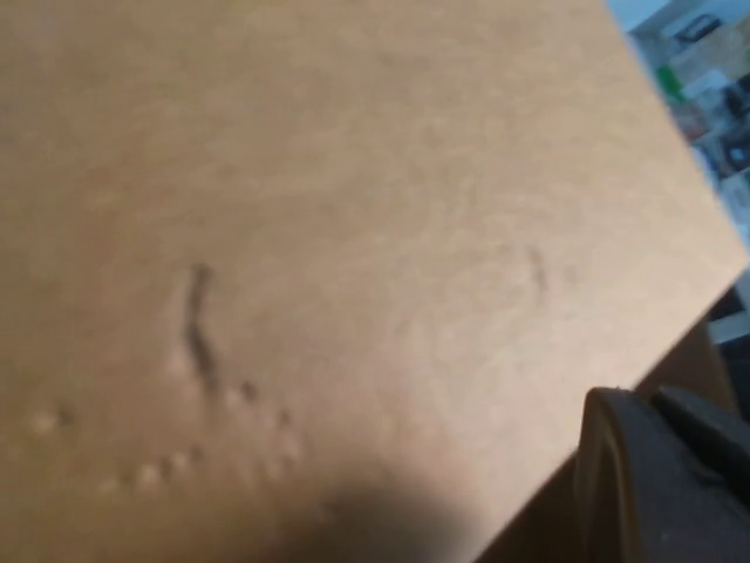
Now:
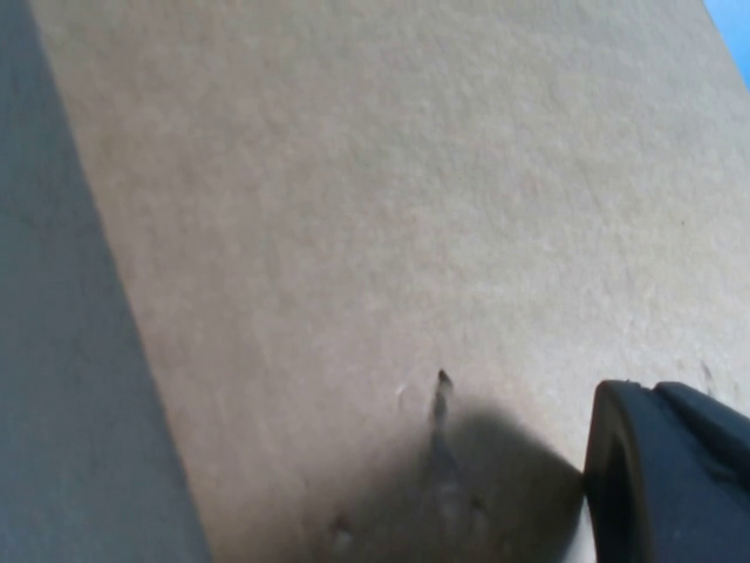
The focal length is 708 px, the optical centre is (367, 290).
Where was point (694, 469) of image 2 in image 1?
on the gripper
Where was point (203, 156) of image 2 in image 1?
out of view
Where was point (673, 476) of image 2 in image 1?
on the gripper
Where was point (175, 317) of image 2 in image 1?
out of view
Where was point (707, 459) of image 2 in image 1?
on the gripper
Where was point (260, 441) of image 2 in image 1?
out of view
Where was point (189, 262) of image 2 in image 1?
out of view
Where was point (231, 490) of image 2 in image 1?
out of view
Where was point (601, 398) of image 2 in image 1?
on the gripper
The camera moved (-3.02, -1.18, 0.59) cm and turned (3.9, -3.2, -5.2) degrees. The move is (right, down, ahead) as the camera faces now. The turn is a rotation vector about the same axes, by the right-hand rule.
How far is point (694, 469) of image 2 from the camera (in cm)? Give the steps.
Same point in image 1: it moves with the camera, so can't triangulate
Estimated depth ≈ 8.7 cm
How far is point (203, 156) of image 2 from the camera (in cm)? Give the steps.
Same point in image 1: out of view, so can't triangulate
Estimated depth ≈ 9.3 cm
